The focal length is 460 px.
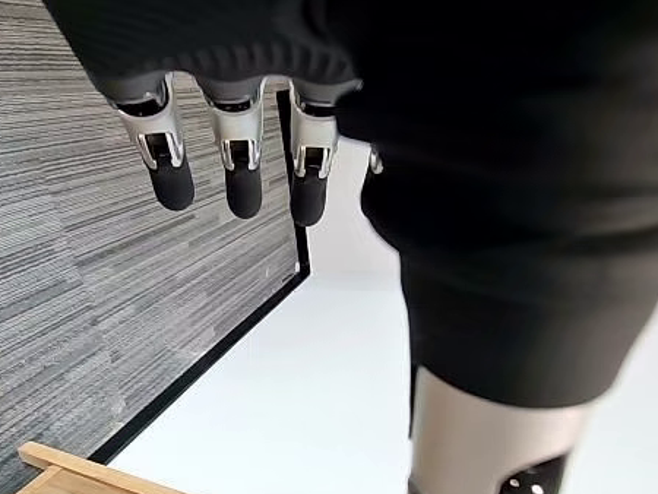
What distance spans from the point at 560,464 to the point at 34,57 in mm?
740

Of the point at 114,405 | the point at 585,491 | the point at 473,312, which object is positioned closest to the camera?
the point at 473,312

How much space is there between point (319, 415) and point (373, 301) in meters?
0.413

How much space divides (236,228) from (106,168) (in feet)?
1.144

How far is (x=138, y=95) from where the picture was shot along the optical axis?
115mm

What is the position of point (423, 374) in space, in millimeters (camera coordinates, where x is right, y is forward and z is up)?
(15, 74, -21)

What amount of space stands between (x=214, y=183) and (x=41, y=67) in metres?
0.384

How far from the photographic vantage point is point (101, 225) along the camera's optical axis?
0.692 metres

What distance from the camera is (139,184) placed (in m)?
0.766

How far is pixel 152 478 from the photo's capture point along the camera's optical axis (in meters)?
0.623

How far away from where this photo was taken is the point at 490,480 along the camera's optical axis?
2.79 inches

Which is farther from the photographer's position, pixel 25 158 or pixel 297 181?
pixel 25 158

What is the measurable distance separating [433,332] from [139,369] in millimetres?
786

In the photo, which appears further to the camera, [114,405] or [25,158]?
[114,405]

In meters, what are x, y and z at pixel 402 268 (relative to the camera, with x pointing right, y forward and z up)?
(0.012, 0.073, -0.003)

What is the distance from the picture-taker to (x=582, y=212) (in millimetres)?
53

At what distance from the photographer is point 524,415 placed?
0.215 ft

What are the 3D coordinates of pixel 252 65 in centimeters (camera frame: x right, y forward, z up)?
(-1.3, 8.1, 3.1)

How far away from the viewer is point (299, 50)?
7.5cm

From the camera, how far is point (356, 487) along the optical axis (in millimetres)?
568

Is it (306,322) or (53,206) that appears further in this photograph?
(306,322)

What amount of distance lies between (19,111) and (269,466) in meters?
0.581

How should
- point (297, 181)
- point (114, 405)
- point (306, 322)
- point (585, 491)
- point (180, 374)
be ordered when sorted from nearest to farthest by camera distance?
point (297, 181) → point (585, 491) → point (114, 405) → point (180, 374) → point (306, 322)
